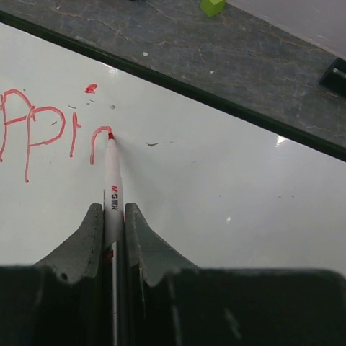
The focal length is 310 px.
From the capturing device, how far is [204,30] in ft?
1.55

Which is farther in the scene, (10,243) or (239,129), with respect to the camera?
(10,243)

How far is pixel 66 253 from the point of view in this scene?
0.08 metres

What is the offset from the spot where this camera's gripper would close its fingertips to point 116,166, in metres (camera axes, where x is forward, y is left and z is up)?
(0.019, 0.004, 0.021)

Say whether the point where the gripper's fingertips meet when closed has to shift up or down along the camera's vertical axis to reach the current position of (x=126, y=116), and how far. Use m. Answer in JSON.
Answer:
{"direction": "up", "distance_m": 0.050}

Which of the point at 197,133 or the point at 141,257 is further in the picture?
the point at 197,133

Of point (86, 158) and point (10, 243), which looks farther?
point (10, 243)

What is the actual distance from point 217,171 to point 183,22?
0.37 m

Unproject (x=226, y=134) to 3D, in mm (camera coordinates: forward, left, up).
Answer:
(173, -27, 21)

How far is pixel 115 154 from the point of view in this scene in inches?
6.86

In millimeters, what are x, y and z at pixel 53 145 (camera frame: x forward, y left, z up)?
(191, 77, 18)

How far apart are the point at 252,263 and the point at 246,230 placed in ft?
0.08

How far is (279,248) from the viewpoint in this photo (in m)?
0.19

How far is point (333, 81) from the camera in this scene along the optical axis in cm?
45.6

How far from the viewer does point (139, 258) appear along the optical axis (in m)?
0.08

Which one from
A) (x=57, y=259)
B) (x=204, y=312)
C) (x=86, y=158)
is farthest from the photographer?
(x=86, y=158)

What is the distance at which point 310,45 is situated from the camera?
48.9 cm

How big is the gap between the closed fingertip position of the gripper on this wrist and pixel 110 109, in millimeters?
62

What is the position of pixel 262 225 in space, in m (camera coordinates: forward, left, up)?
(0.189, -0.050, -0.030)

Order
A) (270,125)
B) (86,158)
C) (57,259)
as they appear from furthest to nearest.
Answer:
(86,158) → (270,125) → (57,259)

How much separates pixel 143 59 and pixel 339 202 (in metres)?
0.35

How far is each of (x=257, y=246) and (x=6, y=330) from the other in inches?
7.13

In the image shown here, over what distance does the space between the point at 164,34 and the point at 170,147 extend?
34.2cm

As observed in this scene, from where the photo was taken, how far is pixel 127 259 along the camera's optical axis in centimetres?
10.8

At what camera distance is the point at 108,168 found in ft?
0.53

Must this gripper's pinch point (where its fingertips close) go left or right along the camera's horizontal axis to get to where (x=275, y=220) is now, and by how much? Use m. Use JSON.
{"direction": "right", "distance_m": 0.083}
